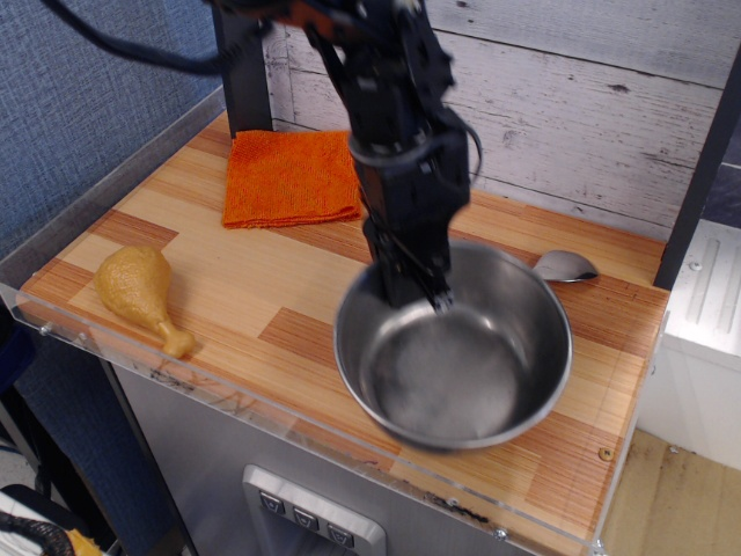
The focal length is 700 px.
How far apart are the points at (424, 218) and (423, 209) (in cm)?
0.5
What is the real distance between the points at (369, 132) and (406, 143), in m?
0.018
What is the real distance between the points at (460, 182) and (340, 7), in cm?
12.4
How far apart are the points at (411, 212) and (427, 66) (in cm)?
7.6
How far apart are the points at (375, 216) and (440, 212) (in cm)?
3.3
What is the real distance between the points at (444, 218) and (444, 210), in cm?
0.6
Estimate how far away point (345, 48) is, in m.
0.318
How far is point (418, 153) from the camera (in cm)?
32.4
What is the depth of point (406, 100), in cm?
31.0
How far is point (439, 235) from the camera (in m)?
0.345
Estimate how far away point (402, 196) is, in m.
0.343
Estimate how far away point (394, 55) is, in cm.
31.4
